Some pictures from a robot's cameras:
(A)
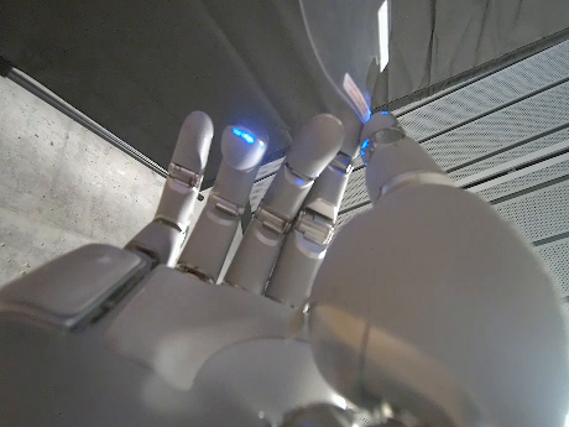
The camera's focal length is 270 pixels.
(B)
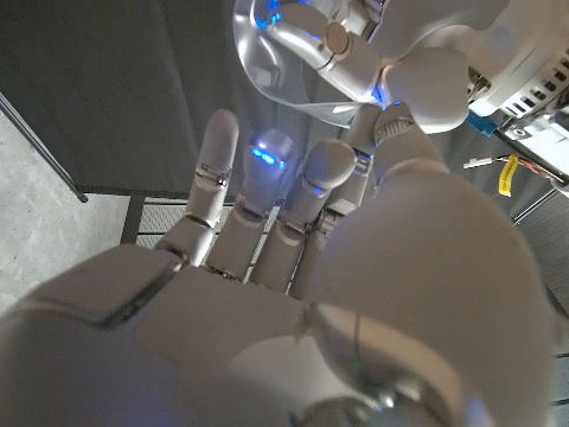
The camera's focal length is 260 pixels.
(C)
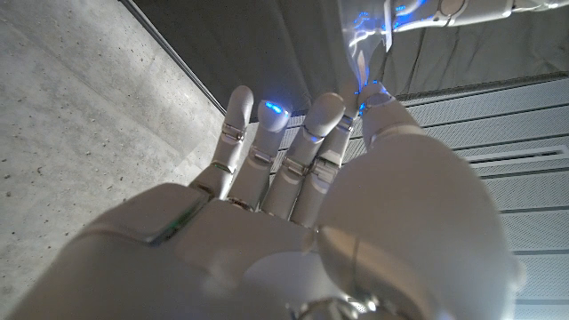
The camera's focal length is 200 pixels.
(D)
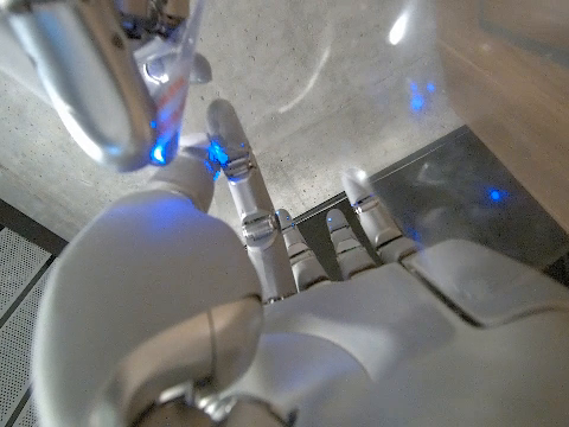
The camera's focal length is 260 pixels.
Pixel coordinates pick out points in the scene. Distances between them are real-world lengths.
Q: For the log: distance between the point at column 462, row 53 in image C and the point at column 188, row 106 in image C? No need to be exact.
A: 99 centimeters.
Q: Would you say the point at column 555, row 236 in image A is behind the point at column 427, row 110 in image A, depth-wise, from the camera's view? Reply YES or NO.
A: NO.
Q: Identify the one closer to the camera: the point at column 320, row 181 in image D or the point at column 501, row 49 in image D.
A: The point at column 501, row 49 in image D.
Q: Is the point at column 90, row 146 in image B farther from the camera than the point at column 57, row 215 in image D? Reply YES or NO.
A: NO.
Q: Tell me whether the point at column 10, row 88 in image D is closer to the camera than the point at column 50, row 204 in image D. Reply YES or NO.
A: YES.
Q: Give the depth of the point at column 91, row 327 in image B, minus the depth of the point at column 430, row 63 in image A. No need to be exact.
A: -62 centimeters.
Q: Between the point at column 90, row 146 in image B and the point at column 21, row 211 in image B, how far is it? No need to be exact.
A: 31 centimeters.
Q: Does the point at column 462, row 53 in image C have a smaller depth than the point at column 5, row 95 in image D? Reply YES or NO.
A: YES.
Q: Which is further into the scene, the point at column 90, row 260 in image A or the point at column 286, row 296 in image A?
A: The point at column 286, row 296 in image A.
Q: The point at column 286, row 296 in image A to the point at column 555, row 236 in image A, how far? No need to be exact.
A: 143 centimeters.
